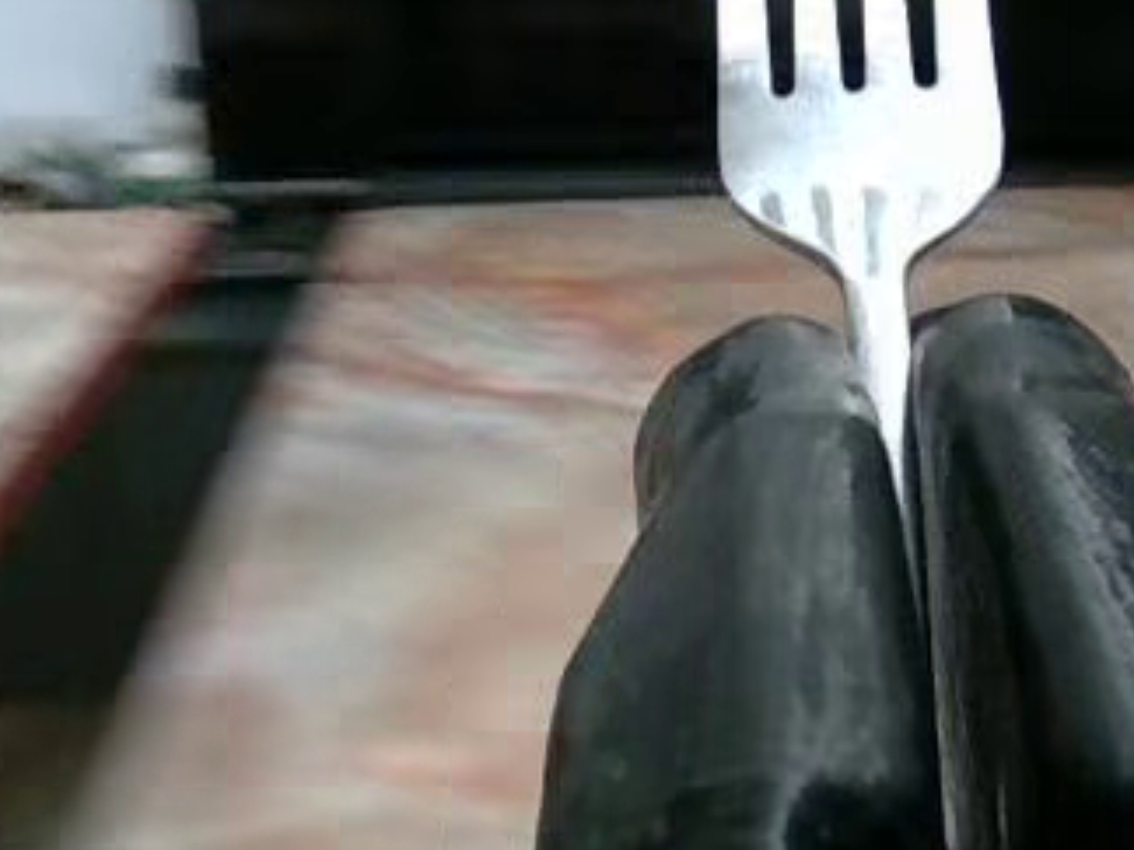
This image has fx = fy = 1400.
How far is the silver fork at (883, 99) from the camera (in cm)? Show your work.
Real span ≈ 2.3 cm
Endpoints: (718, 102), (994, 98)
Span in pixels = √((994 − 718)² + (102 − 98)²) = 276 px
Distance from the camera = focal length × real span ÷ span in pixels = 1400 × 2.3 ÷ 276 = 11.7 cm
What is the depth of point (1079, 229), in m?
0.882
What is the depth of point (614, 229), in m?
0.865
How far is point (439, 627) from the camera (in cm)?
42.9
